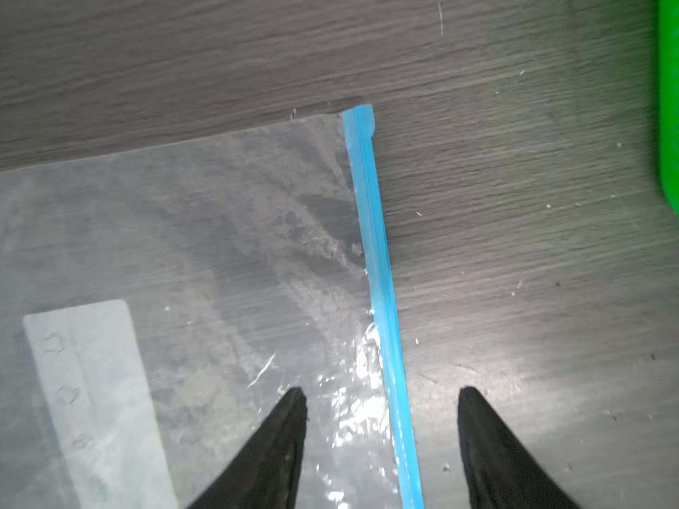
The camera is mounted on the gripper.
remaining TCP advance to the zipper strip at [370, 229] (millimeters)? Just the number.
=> 61
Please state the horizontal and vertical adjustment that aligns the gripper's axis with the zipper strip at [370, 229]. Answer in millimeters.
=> left: 3; up: 33
